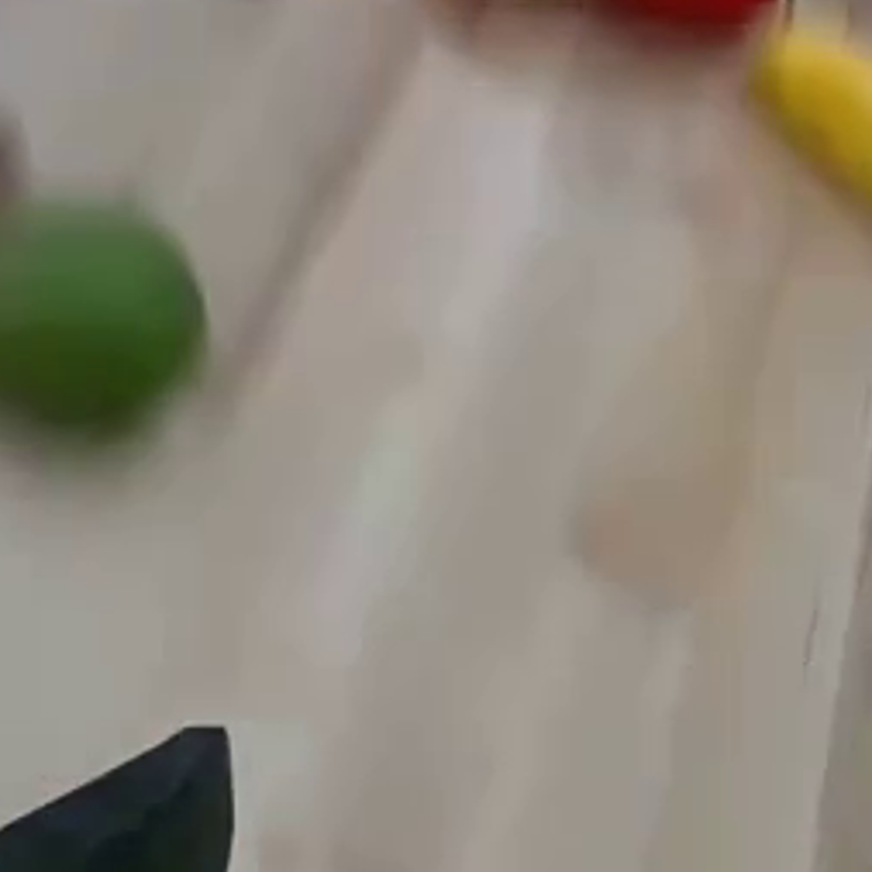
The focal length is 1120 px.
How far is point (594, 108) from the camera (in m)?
0.35
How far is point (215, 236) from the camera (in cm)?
27.9
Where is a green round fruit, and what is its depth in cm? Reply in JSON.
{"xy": [70, 298], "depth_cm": 21.4}
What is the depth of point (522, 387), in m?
0.30
